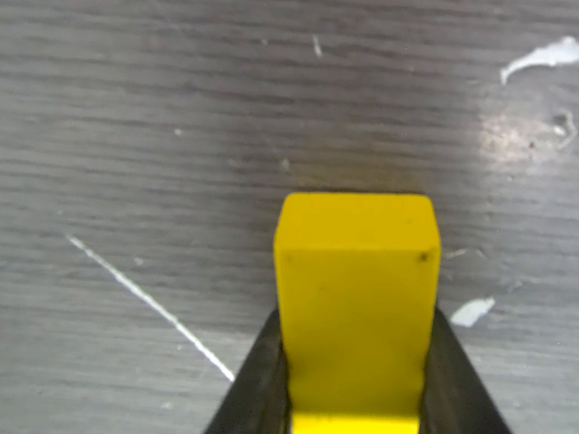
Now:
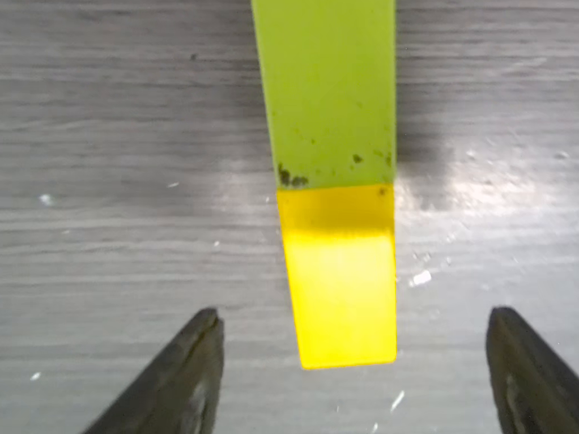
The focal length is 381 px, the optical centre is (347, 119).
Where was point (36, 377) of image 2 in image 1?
out of view
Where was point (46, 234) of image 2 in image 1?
out of view
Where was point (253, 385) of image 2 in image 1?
out of view
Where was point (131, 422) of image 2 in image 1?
on the gripper
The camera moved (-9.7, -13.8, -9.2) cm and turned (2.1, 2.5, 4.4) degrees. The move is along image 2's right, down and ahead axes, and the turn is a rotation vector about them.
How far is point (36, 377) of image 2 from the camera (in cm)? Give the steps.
In image 1: out of view, so can't triangulate
Depth by eye ≈ 13.4 cm
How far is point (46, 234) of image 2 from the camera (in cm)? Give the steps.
In image 1: out of view, so can't triangulate
Depth by eye ≈ 11.3 cm
